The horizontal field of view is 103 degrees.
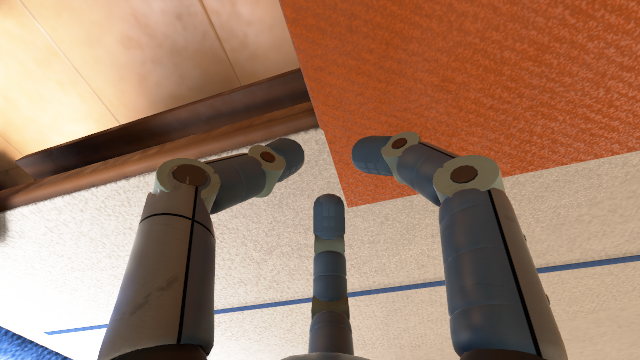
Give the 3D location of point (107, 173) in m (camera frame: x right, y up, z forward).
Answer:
(-0.217, 0.007, 0.260)

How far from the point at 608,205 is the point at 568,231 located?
0.04 m

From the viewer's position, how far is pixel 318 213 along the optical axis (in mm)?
141

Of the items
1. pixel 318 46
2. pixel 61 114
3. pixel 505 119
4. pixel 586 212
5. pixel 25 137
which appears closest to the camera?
pixel 318 46

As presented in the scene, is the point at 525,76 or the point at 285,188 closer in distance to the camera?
the point at 525,76

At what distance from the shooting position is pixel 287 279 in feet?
1.14

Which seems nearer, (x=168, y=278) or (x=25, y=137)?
(x=168, y=278)

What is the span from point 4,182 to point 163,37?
2.582 ft

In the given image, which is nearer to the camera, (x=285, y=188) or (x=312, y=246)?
(x=285, y=188)

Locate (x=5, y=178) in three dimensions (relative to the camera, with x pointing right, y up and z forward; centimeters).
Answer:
(-99.6, 0.5, 80.8)

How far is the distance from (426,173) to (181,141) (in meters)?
0.25

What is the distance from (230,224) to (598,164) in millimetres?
359

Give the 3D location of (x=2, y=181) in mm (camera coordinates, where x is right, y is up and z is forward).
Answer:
(-1015, -5, 816)

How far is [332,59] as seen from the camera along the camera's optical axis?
0.18 meters

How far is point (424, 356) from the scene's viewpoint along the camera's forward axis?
487 mm

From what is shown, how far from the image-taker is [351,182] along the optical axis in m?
0.25

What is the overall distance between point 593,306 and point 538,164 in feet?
1.00

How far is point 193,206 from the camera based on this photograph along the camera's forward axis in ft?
0.23

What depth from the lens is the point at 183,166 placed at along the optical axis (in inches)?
3.03

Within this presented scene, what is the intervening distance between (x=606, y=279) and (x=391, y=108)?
0.38 m

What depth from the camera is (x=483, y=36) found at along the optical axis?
0.17 metres

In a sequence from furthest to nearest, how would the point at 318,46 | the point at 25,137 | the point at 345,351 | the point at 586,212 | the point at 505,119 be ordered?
the point at 25,137 → the point at 586,212 → the point at 505,119 → the point at 318,46 → the point at 345,351

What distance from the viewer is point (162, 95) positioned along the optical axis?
632 millimetres
